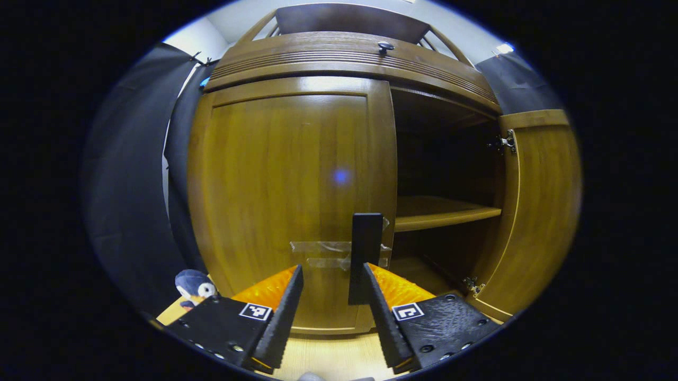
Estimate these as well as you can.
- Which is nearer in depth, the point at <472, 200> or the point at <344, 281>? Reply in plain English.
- It looks like the point at <344, 281> is nearer.
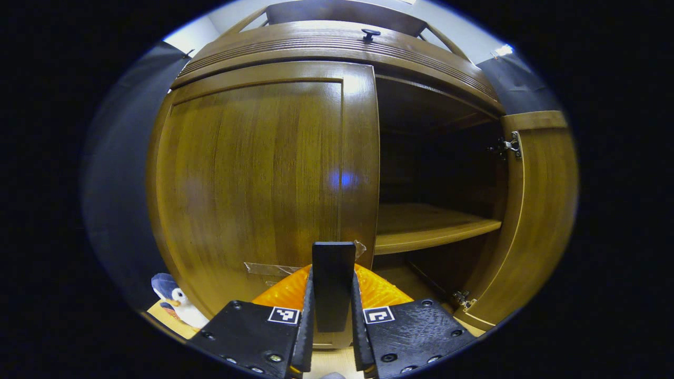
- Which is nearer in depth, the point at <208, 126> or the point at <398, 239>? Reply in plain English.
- It looks like the point at <208, 126> is nearer.
